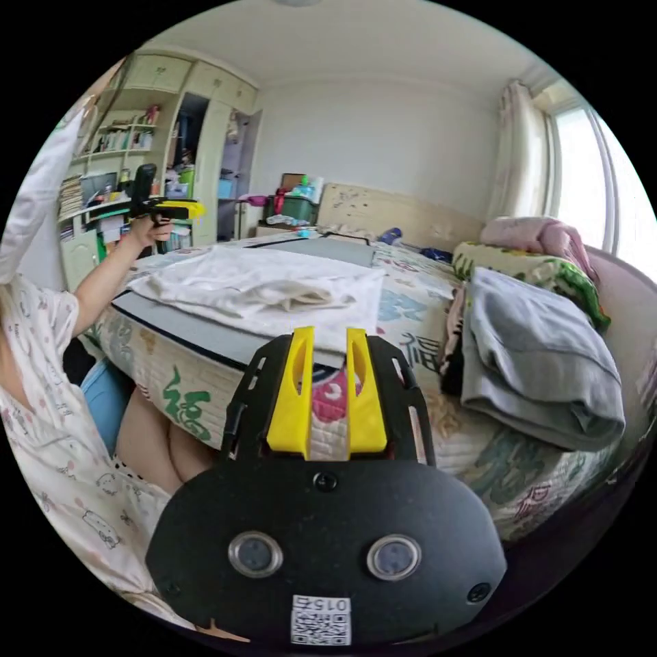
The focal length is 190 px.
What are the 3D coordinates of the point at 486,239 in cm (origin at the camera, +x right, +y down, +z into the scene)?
(123.9, -73.7, 111.5)

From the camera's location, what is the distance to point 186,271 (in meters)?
0.427

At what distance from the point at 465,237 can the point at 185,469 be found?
3.365m

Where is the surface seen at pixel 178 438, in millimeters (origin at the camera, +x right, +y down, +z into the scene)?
(-381, 266, 363)

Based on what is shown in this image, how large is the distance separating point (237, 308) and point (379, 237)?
2.634 meters

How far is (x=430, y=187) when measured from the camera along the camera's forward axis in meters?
2.030

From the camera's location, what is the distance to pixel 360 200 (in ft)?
7.798

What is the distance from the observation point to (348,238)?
206.5 centimetres

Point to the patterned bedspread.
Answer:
(410, 308)

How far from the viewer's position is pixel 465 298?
1.335 ft

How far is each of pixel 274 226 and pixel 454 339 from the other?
2.654 metres

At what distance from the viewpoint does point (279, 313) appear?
1.055ft

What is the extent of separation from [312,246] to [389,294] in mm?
763

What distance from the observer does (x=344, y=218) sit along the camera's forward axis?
99.37 inches

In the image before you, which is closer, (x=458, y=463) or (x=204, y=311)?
(x=458, y=463)

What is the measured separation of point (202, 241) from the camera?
260.3cm

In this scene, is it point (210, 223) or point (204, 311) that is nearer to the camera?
point (204, 311)

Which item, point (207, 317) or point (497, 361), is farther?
point (207, 317)
